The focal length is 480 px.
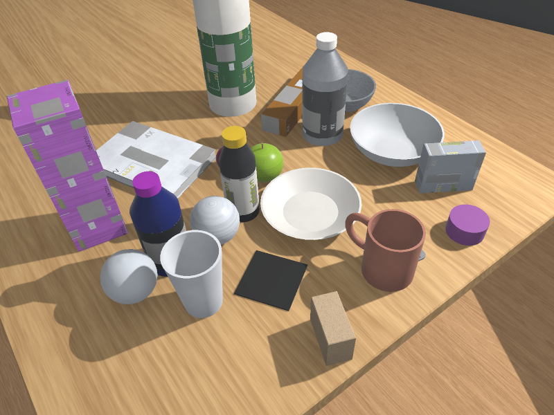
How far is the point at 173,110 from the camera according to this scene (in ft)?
2.901

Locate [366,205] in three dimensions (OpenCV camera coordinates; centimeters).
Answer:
(13.1, -0.3, 70.0)

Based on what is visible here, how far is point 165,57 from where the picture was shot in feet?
3.351

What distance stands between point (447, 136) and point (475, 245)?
23.5 centimetres

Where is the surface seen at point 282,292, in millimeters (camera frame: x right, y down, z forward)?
(6, 107, 599)

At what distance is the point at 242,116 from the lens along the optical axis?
2.833 feet

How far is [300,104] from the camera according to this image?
83.2cm

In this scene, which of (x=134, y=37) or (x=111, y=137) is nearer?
(x=111, y=137)

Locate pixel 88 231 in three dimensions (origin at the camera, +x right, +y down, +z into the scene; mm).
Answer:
(-252, 32, 642)

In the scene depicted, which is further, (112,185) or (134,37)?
(134,37)

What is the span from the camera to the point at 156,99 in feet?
2.989

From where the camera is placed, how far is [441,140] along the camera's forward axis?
0.731m

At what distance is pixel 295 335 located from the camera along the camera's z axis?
1.837ft

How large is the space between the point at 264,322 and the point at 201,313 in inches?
2.98

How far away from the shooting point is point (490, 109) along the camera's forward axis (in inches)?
90.34

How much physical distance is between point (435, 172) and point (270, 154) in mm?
238

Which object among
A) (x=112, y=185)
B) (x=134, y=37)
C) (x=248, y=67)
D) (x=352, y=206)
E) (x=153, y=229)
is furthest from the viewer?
(x=134, y=37)

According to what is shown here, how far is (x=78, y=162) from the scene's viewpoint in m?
0.568

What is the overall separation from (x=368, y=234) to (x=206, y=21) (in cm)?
42.6

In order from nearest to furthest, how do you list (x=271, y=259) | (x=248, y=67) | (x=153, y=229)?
(x=153, y=229) < (x=271, y=259) < (x=248, y=67)

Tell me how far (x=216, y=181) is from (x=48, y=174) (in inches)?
10.02

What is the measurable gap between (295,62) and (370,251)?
552mm
